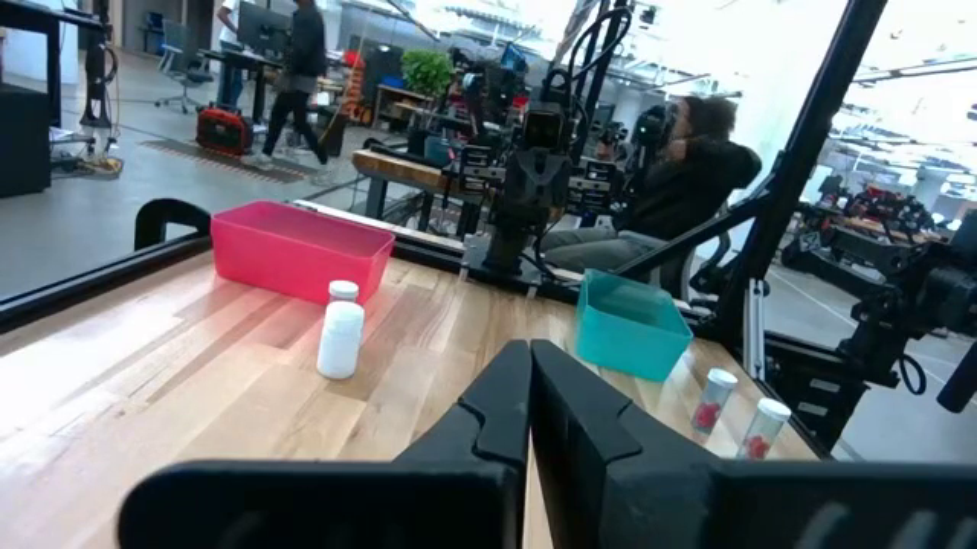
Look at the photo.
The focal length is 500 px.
What is the vector from the point where the gripper's fingertips close together to the white bottle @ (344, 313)? Camera axes: x right, y down, z forward. Unit: m.
(-0.136, 0.011, 0.313)
